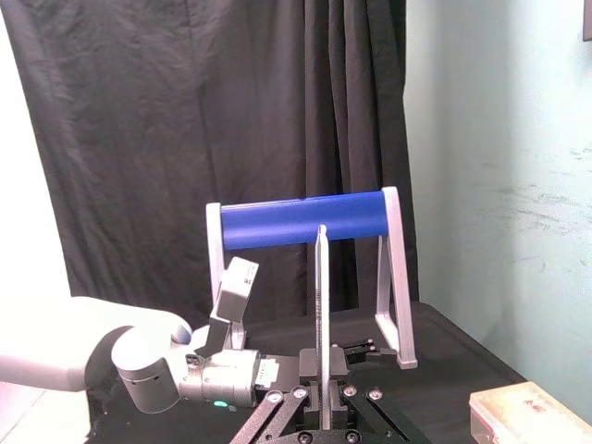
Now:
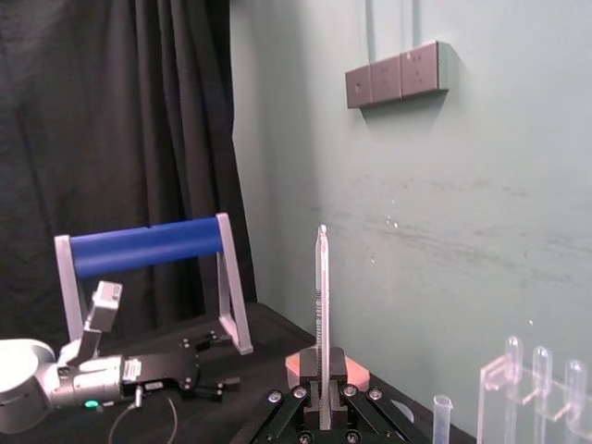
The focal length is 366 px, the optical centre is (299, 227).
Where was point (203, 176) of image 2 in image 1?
[366, 148]
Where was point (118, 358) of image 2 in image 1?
[254, 354]
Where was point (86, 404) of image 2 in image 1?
[214, 403]
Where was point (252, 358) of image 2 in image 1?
[415, 376]
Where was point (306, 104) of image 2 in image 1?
[505, 53]
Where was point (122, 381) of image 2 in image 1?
[254, 385]
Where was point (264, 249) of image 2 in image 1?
[429, 239]
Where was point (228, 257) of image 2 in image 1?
[394, 242]
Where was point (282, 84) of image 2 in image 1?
[471, 33]
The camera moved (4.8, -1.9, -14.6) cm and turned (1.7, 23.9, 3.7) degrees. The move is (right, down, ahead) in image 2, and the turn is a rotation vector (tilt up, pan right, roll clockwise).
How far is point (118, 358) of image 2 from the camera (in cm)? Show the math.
In image 1: (254, 354)
Lens distortion: small
With the camera's turn undone = (254, 354) rotated by (-1.7, -23.9, -3.7) degrees = (89, 395)
Parallax in y = 395 - 358 = 37 px
Pixels from centre = 395 - 227 = 168 px
Depth = (focal length * move down - pixels from centre * move ahead) / parallax = (366 * (-1.9) - 168 * (-14.6)) / 37 = (-695.4 - (-2452.8)) / 37 = 1757.4 / 37 = 47.5 cm
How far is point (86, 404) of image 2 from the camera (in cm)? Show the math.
In image 1: (214, 403)
Lens distortion: small
With the camera's turn undone = (214, 403) rotated by (-1.7, -23.9, -3.7) degrees = (36, 468)
Parallax in y = 468 - 404 = 64 px
Pixels from centre = 468 - 227 = 241 px
Depth = (focal length * move down - pixels from centre * move ahead) / parallax = (366 * (-1.9) - 241 * (-14.6)) / 64 = (-695.4 - (-3518.6)) / 64 = 2823.2 / 64 = 44.1 cm
